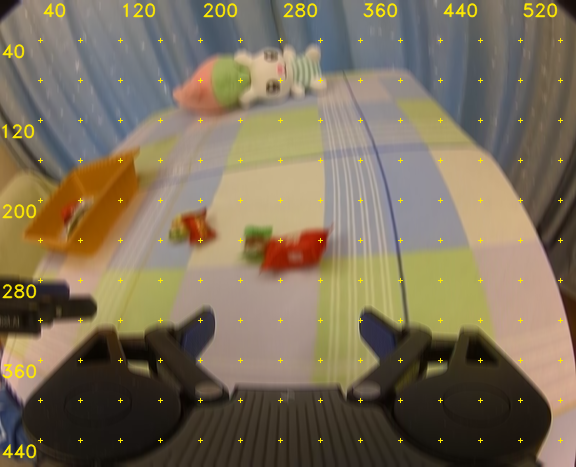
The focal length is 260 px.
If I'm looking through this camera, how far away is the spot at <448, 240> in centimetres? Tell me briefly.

Maybe 23.0 centimeters.

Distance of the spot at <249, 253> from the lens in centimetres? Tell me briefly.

About 26.3 centimeters from the camera.

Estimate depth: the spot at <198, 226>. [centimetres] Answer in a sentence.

It's about 30.0 centimeters away.

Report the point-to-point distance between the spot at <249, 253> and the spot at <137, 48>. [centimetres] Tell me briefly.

Somewhere around 84.7 centimeters.

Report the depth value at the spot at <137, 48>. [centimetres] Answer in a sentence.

I'd estimate 57.8 centimeters.

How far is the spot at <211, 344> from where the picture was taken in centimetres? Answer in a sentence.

It's 22.2 centimeters away.

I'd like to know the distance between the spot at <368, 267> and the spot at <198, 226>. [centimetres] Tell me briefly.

Approximately 19.1 centimeters.

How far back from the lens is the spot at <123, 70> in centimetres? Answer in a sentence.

The camera is 64.1 centimeters from the spot at <123, 70>.

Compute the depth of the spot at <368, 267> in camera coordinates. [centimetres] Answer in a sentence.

It's 23.6 centimeters away.

